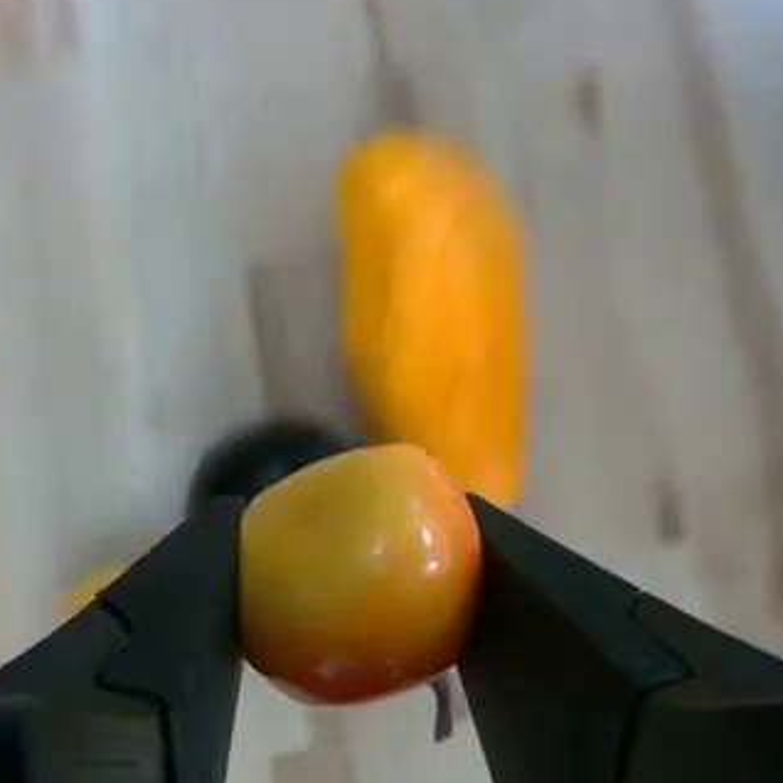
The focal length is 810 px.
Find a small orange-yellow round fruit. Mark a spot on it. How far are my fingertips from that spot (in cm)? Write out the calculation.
Where the fingertips would meet: at (364, 541), depth ~ 10.9 cm
Small orange-yellow round fruit: at (355, 533), depth ~ 8.6 cm
Ahead = object depth - fingertip depth = 8.6 - 10.9 = -2.3 cm
Right of the fingertips ~ -0.3 cm
Down from the fingertips ~ -0.5 cm
Distance = sqrt(ahead**2 + right**2 + down**2) = sqrt((-2.3)**2 + (-0.3)**2 + (-0.5)**2) = 2.4 cm
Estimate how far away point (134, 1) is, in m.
0.276
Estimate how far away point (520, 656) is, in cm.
7.9
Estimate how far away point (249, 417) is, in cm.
26.0
